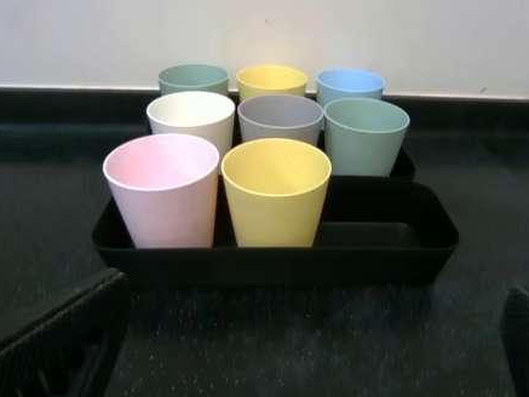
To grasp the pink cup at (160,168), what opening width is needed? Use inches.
That'd be about 2.5 inches.

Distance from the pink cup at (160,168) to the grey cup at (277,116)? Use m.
I'd say 0.122 meters.

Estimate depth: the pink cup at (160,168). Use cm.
Depth: 29.7 centimeters.

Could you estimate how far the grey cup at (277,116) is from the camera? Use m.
Its depth is about 0.368 meters.

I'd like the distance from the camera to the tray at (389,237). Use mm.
That's 342 millimeters.

